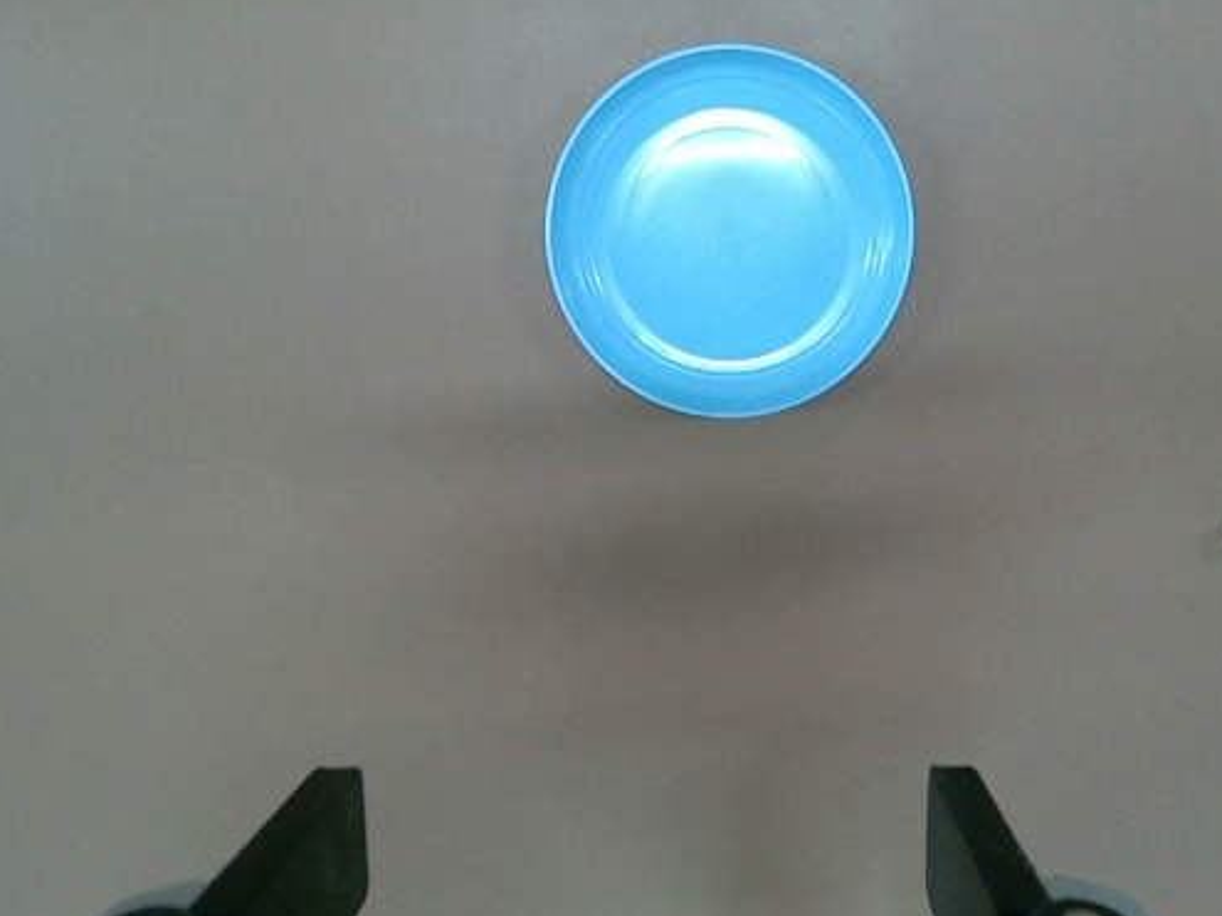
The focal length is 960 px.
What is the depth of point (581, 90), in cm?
51.9
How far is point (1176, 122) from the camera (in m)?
0.521
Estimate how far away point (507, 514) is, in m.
0.576
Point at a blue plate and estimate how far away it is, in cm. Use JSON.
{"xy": [731, 211], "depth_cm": 52.8}
